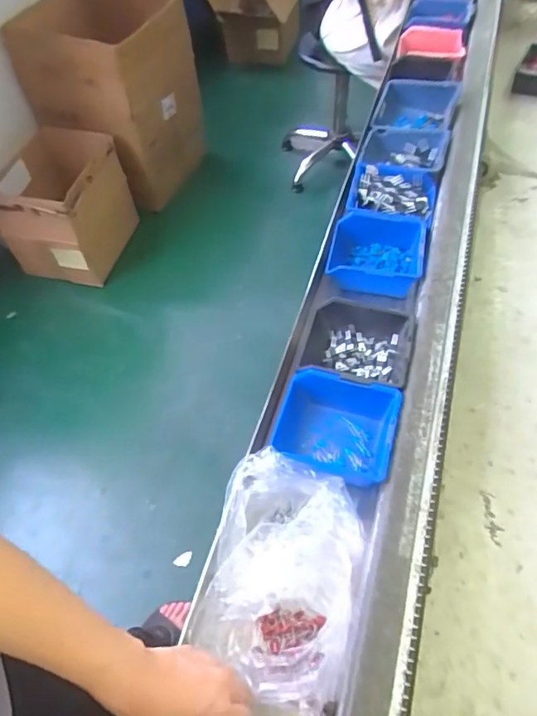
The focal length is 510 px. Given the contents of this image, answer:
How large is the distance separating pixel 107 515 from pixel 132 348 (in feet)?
1.68

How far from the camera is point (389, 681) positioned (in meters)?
0.44

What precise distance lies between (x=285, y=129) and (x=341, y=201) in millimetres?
1229

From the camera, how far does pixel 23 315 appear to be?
1.69m

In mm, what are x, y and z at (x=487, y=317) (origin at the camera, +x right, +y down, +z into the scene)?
(335, -61, 779)

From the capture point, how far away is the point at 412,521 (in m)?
0.52

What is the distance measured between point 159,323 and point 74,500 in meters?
0.58

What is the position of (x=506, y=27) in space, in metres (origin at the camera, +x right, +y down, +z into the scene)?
(0.533, -0.739, 1.140)

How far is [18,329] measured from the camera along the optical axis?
1.68 meters

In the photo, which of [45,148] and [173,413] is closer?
[173,413]

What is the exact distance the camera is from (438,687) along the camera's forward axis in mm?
525

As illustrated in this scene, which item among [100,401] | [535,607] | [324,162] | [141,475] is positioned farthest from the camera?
[324,162]

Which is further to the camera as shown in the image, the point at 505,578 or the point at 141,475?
the point at 141,475

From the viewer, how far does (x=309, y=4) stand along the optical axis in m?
1.35

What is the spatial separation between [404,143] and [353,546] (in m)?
0.67

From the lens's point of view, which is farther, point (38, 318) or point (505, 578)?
point (38, 318)

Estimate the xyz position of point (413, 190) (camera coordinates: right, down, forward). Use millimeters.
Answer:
(227, -262, 795)

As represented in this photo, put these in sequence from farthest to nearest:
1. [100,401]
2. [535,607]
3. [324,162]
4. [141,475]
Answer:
[324,162] → [100,401] → [141,475] → [535,607]

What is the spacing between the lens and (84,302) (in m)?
1.71

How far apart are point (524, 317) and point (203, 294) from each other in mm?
1102

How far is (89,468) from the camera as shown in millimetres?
1451

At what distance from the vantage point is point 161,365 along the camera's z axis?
1560 millimetres

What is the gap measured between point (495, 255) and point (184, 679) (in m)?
0.76
